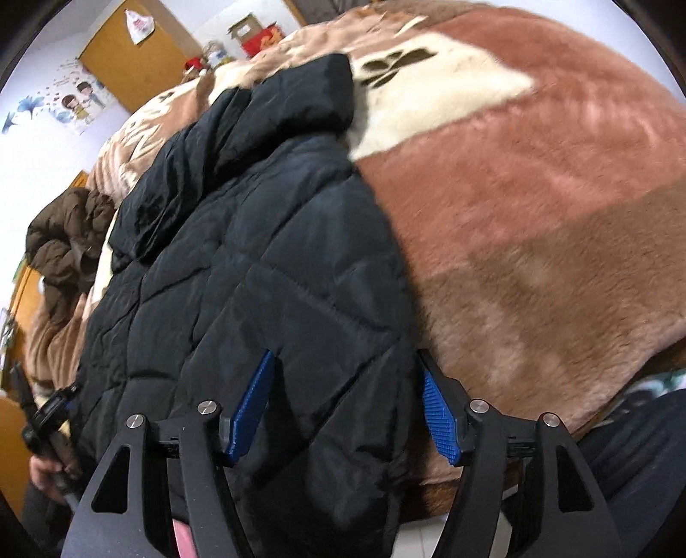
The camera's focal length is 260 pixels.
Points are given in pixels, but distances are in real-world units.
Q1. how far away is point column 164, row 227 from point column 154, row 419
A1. 0.215m.

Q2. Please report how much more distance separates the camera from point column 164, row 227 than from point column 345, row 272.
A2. 0.135m.

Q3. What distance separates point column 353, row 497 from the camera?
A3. 0.070m.

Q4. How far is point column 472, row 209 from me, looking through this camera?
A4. 0.126m.

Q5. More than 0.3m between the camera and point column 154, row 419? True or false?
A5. False.

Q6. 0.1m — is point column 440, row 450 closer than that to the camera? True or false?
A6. True.

